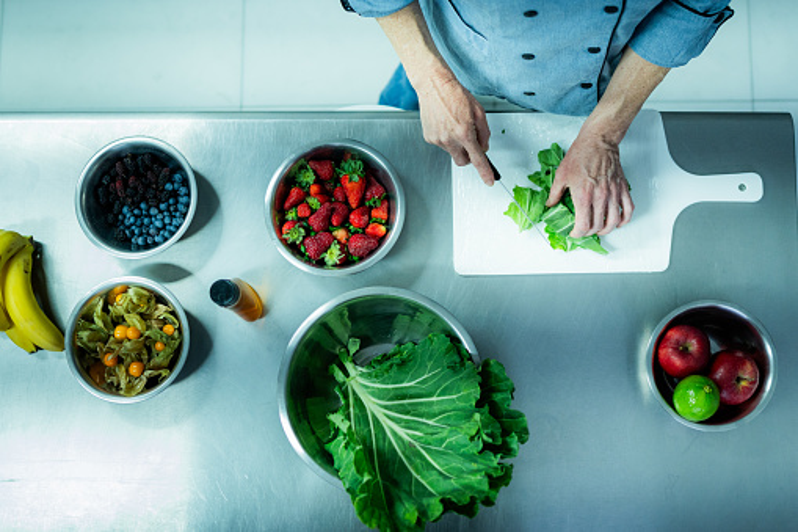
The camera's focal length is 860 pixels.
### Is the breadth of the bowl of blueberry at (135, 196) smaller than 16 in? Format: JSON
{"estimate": true}

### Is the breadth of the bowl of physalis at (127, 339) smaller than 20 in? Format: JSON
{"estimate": true}

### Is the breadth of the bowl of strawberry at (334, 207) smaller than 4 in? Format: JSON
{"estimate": false}

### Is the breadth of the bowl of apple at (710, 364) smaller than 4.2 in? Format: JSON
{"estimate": false}

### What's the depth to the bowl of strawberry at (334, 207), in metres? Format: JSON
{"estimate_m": 1.184}

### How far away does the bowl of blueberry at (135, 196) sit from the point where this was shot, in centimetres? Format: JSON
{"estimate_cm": 117.7}

